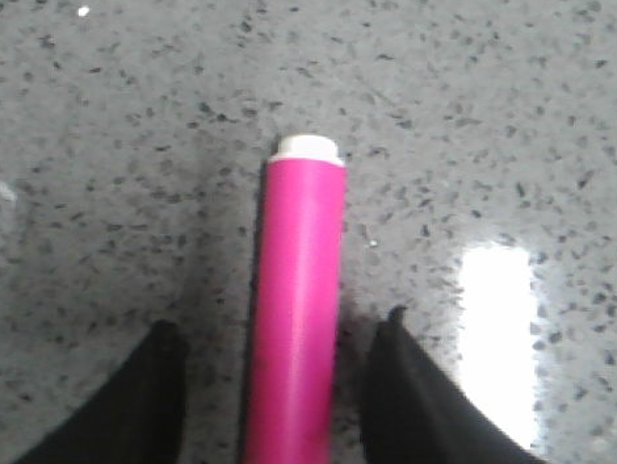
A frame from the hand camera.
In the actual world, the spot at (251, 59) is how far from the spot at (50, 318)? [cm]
Roughly 6.9 centimeters in a straight line.
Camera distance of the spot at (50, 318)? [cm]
13.4 centimeters.
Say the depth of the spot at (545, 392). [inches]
The spot at (545, 392) sits about 5.2 inches away.
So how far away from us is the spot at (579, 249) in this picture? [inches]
That's 5.3 inches.
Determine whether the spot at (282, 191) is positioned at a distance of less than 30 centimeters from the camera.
yes
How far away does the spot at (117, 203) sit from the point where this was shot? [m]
The depth is 0.137 meters.
